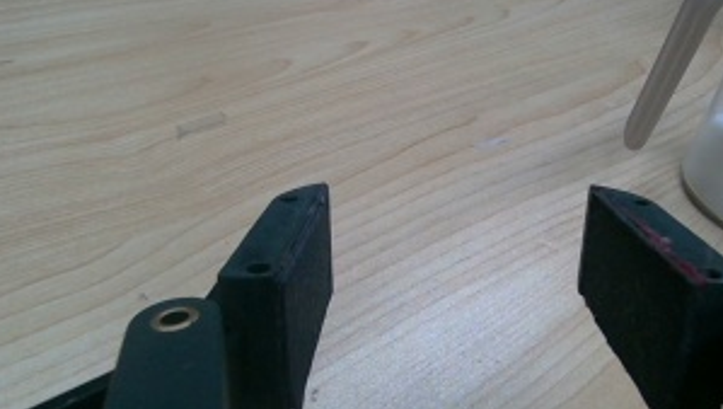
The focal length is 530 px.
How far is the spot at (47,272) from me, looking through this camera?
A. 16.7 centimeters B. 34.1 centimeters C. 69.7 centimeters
A
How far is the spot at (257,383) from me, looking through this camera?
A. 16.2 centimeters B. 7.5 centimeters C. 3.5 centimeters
B
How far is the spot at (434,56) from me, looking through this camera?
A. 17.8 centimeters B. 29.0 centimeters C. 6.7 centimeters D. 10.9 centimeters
B
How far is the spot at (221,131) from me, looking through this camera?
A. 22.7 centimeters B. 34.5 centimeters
A
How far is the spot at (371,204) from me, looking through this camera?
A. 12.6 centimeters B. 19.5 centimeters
B
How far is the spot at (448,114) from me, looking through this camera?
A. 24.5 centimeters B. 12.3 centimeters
A
